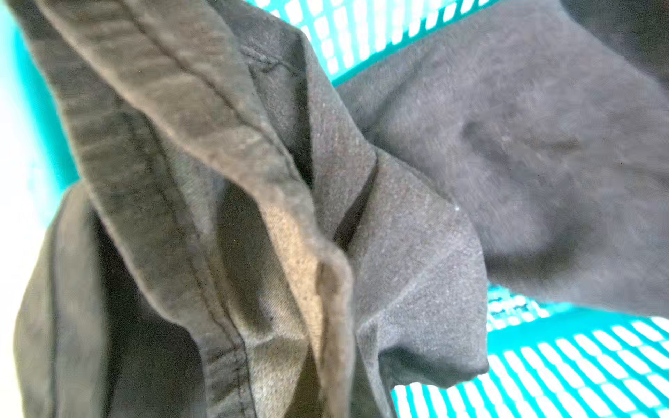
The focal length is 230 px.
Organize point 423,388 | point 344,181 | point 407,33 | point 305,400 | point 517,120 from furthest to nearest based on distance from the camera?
point 423,388 → point 407,33 → point 517,120 → point 344,181 → point 305,400

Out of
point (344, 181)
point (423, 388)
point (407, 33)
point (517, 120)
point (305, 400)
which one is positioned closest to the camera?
point (305, 400)

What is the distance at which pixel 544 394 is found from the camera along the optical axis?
16.2cm

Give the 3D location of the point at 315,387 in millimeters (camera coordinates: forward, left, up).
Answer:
(64, 5, -46)

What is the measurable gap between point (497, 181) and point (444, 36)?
86 mm

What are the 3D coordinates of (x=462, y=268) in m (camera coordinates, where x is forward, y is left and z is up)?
(0.111, -0.061, -0.027)

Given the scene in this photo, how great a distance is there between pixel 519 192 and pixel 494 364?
4.60 inches

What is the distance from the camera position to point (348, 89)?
0.506 ft

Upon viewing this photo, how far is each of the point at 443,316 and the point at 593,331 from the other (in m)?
0.125

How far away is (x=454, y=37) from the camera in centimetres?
13.6

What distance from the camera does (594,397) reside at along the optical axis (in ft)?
0.510

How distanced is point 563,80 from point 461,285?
111mm

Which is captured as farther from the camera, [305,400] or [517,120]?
[517,120]

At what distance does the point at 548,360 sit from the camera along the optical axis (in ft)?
0.531

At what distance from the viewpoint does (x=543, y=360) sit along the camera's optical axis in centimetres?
16.2

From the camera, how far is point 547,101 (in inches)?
4.76

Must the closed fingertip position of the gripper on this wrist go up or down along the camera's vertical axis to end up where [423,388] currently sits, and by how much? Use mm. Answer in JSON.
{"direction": "down", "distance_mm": 72}

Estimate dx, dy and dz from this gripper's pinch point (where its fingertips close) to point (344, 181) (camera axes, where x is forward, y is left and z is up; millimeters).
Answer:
(7, -6, 62)

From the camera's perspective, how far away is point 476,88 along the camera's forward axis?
0.422 ft

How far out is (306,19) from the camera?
151mm

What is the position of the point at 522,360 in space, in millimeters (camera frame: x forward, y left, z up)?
(162, -131, -99)

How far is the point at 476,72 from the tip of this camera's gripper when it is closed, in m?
0.149

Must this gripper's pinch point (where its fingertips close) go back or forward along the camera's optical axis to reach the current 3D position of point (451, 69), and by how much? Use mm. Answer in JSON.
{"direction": "forward", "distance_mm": 40}

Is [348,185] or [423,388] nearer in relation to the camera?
[348,185]

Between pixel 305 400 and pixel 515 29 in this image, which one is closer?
pixel 305 400

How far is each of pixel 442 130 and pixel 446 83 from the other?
0.086 feet

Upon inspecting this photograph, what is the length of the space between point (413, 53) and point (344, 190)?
4.05 inches
